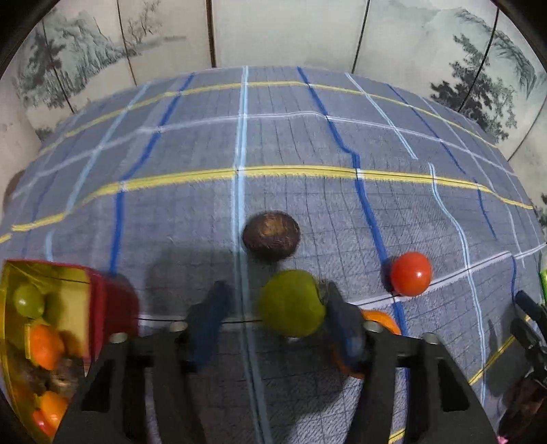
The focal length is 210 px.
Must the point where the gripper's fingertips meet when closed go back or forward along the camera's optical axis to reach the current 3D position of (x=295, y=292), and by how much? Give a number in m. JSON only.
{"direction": "back", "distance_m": 0.034}

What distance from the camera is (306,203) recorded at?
0.520ft

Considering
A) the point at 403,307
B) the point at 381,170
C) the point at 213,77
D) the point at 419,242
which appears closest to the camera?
the point at 403,307

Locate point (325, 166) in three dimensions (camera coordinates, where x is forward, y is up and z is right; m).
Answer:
(0.174, 0.057, 0.045)

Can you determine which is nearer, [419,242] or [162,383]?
[162,383]

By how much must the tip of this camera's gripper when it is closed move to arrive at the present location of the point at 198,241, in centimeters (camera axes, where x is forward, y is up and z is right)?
(1.0, 2.8, -5.3)

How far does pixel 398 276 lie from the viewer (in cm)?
11.7

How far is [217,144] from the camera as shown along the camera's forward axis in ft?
0.626

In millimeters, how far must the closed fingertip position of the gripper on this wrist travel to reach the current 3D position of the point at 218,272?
37

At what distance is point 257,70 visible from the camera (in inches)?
12.05

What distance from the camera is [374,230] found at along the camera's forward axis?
152mm

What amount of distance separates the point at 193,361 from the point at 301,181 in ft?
0.474

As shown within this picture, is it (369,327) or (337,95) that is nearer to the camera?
(369,327)

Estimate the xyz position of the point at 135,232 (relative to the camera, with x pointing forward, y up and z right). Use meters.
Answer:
(0.139, -0.001, -0.109)

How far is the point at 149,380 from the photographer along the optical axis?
9.1 cm

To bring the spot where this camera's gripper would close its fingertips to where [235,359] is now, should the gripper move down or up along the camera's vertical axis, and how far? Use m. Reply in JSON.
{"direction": "down", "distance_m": 0.041}

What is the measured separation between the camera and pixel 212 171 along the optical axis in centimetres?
16.1

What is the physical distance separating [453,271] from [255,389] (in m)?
0.186

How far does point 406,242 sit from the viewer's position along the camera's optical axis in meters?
0.148

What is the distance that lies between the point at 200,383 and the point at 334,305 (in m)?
0.091

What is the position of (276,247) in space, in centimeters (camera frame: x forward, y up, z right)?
(12.2, -0.9, 0.1)

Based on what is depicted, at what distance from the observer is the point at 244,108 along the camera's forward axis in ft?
0.746

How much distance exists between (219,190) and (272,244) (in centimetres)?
6.5

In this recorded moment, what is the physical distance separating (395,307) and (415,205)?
0.102 meters

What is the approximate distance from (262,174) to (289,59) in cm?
66.5

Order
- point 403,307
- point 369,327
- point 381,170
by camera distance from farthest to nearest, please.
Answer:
point 381,170, point 403,307, point 369,327
